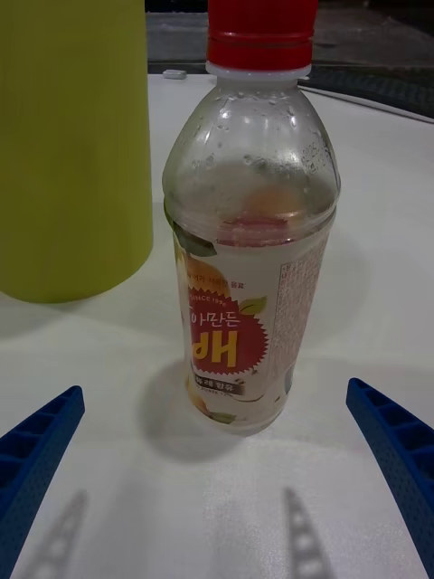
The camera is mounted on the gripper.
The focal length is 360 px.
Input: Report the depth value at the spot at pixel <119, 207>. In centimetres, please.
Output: 26.7 cm
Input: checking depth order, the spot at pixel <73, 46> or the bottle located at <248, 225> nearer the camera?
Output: The bottle located at <248, 225>
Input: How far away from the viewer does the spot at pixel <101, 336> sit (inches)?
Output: 10.6 in
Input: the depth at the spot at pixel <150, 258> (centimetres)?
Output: 33.3 cm
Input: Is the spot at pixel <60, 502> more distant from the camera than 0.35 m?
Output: No
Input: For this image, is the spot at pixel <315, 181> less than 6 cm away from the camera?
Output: No
